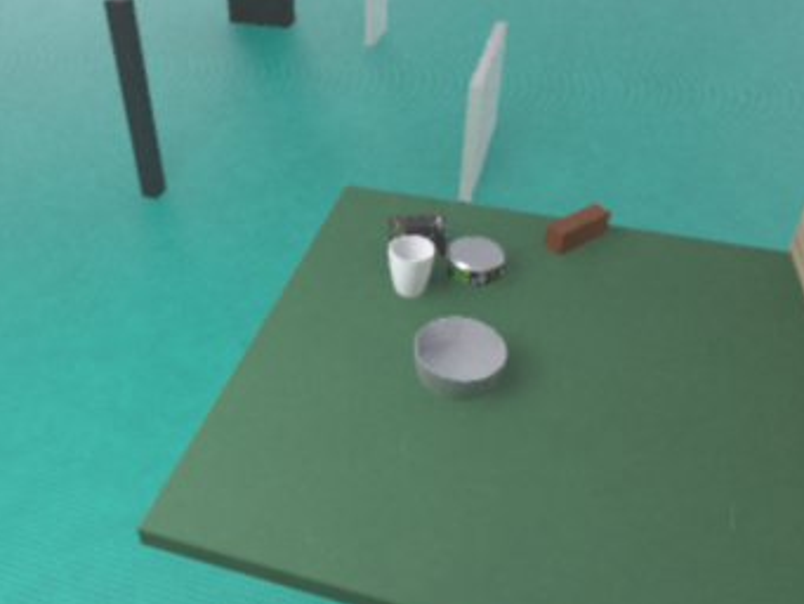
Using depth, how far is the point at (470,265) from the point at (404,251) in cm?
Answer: 9.7
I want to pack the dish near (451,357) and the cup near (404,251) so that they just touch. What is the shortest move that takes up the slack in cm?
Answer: 8.8
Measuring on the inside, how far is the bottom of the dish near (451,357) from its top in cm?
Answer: 3.6
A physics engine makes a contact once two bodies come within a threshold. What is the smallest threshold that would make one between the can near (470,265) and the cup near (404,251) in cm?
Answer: 3.8
